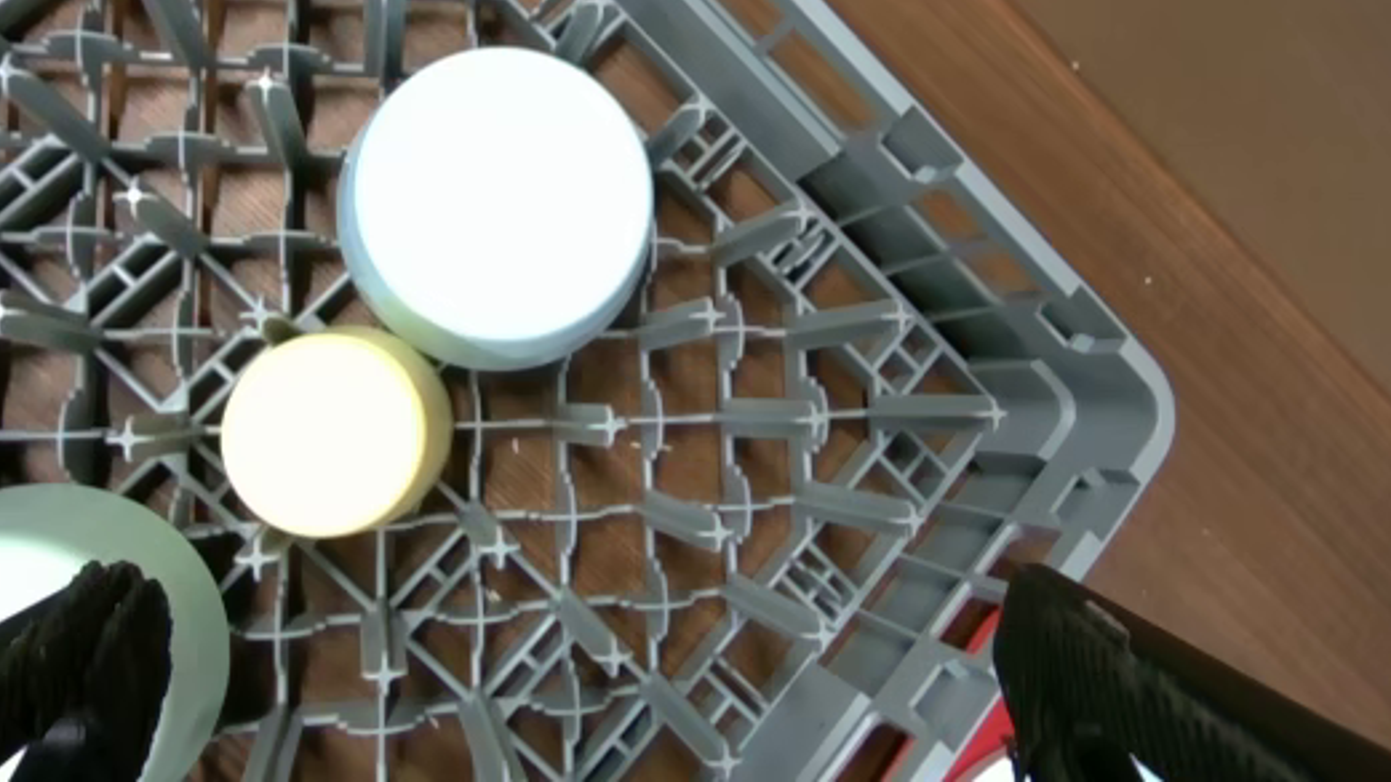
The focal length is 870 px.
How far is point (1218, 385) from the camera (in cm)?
46.1
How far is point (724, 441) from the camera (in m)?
0.389
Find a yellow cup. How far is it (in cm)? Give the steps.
Location: (335, 433)
Opposite edges: (336, 326), (336, 537)
Size in the image = 537 - 326 = 211 px
Real size: about 6.0 cm
Distance = focal length * real size / size in the image = 870 * 6.0 / 211 = 24.7 cm
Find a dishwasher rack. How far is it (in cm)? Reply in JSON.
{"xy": [983, 358], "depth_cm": 39.9}
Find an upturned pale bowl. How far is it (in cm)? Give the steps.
Location: (497, 201)
Opposite edges: (387, 322), (612, 97)
Size in the image = sqrt((612 - 387)^2 + (322 - 97)^2) = 318 px
Real size: about 10.7 cm
Distance = focal length * real size / size in the image = 870 * 10.7 / 318 = 29.3 cm
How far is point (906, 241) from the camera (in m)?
0.377
